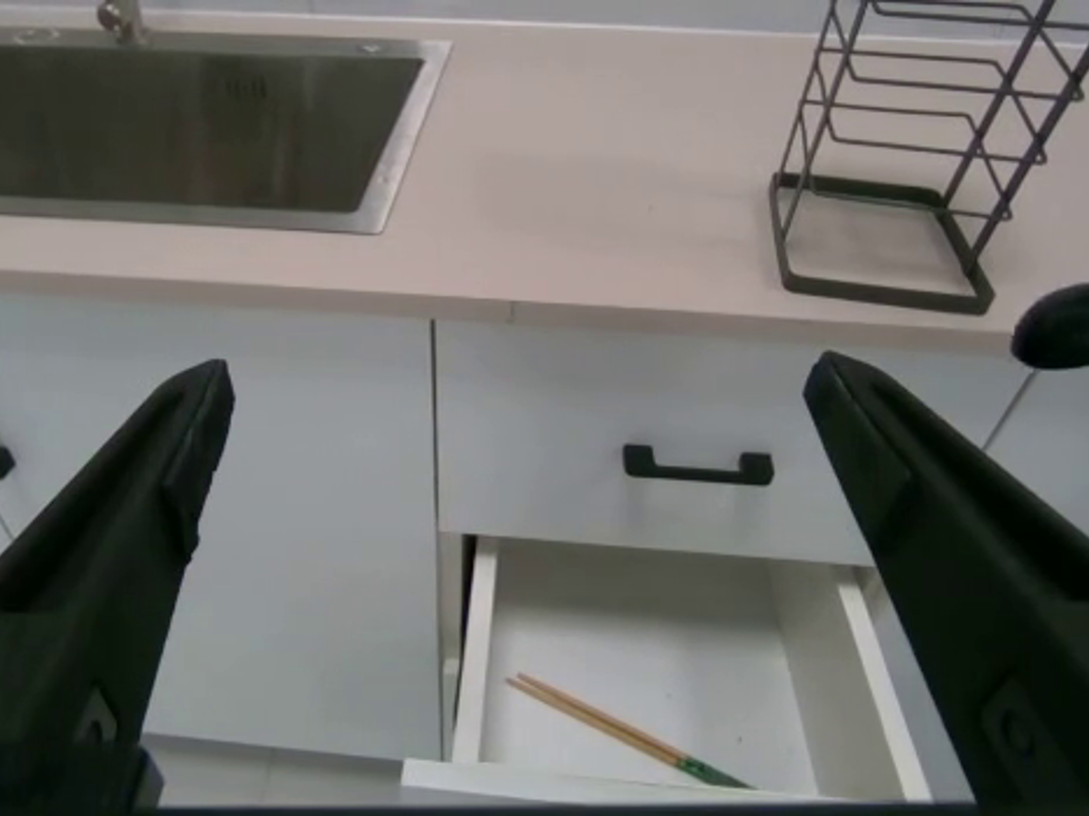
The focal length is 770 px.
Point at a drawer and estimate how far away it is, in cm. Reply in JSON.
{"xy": [714, 649], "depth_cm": 73.5}
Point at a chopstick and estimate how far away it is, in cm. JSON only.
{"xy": [544, 691], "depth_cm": 70.0}
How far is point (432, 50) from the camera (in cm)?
81.2
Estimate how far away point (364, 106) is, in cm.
81.6
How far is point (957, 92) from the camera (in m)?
0.761
